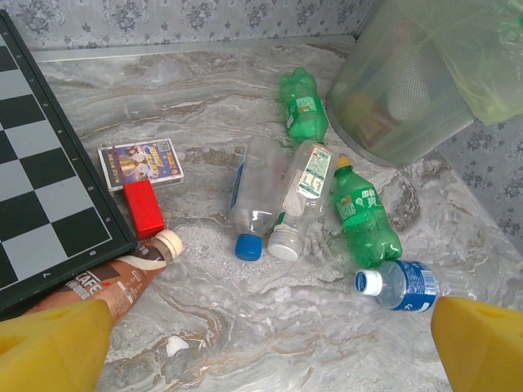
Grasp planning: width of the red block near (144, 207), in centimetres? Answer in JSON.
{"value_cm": 3.0}
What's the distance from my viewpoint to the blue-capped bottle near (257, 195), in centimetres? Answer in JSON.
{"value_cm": 38.4}
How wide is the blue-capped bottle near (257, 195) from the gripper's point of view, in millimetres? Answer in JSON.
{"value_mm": 57}
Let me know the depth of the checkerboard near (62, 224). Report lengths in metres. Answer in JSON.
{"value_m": 0.306}
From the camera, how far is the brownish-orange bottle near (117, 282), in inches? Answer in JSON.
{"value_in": 11.3}
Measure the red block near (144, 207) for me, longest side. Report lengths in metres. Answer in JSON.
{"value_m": 0.064}
